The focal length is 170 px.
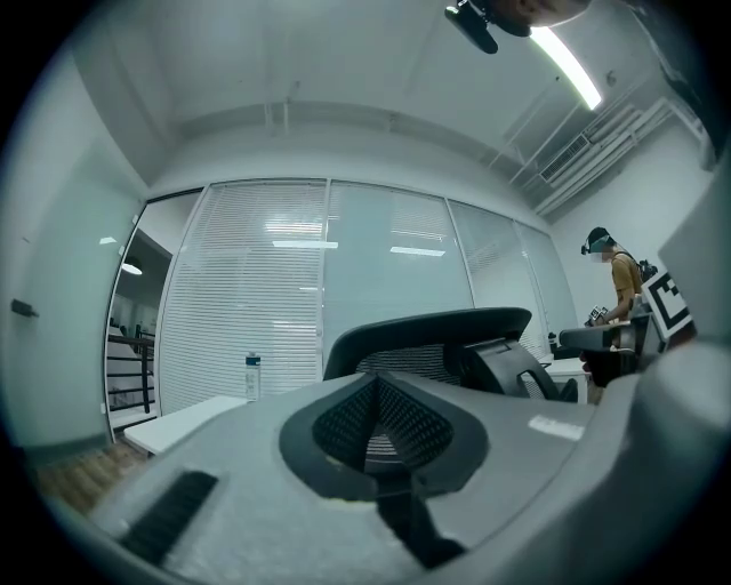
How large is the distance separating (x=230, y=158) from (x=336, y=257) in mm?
1526

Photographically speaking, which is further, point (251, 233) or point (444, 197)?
point (444, 197)

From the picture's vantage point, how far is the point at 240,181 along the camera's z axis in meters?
1.069

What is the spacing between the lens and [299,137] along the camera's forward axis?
53.12 inches

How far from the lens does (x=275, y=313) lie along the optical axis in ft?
2.871

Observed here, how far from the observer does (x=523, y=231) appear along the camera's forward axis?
167.2cm

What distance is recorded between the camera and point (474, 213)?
4.934ft

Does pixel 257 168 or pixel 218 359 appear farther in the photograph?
pixel 257 168

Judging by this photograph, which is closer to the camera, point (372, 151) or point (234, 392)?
point (234, 392)

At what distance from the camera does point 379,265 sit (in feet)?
3.599

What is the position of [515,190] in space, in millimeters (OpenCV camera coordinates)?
(2357, -1619, 2023)

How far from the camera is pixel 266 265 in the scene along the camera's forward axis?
94.3 centimetres

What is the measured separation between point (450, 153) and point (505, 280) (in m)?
1.827

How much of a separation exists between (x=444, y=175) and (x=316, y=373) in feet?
7.098

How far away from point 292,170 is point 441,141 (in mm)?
2008

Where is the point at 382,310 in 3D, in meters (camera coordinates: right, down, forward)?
(0.080, 0.114, 1.012)

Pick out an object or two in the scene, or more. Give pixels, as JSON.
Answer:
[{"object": "backrest", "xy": [440, 331]}]

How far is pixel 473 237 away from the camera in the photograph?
1383 millimetres
